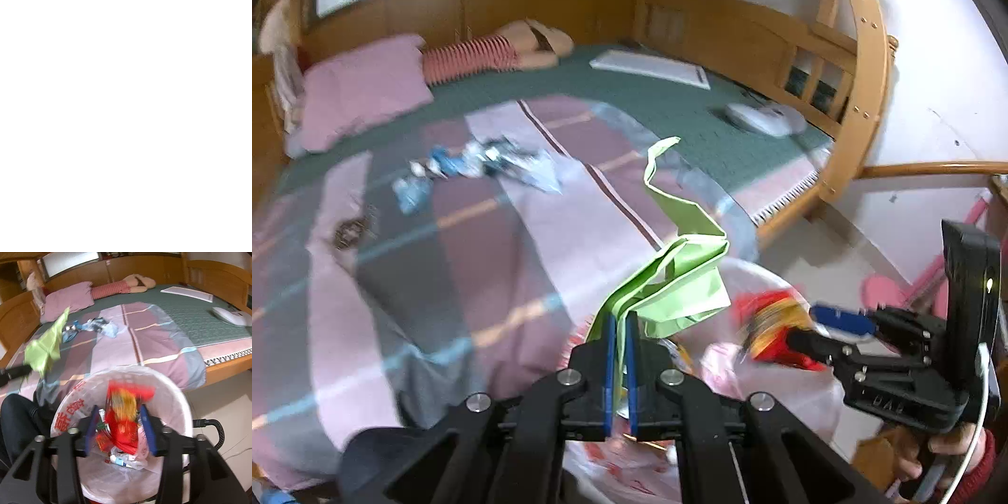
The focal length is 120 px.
- the bedspread at (161, 345)/the lined trash bin at (177, 399) farther from lens: The bedspread
- range to point (105, 343): 17 in
- camera-to-point (163, 379) distance: 9 in
- range to point (175, 374): 13 in
